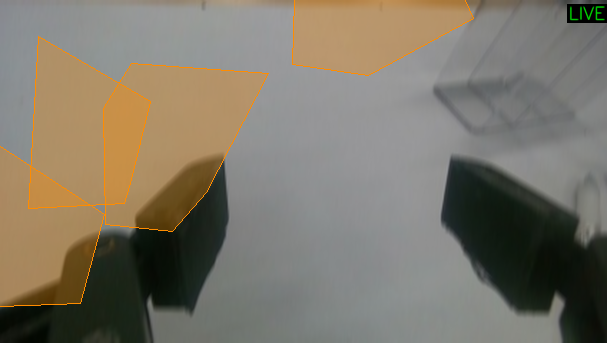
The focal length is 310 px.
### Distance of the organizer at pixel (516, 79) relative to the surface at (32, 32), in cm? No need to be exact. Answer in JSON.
{"result_cm": 34}

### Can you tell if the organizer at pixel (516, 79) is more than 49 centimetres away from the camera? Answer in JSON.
{"result": false}

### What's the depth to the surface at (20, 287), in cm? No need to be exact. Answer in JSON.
{"result_cm": 12}

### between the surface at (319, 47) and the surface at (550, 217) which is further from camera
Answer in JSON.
{"result": "surface at (319, 47)"}

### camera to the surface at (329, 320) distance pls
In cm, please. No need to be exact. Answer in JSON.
{"result_cm": 13}

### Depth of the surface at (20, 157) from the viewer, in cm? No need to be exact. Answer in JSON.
{"result_cm": 16}

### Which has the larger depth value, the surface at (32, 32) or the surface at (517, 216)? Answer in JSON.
{"result": "surface at (32, 32)"}

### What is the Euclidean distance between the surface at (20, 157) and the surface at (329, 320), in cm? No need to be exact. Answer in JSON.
{"result_cm": 17}

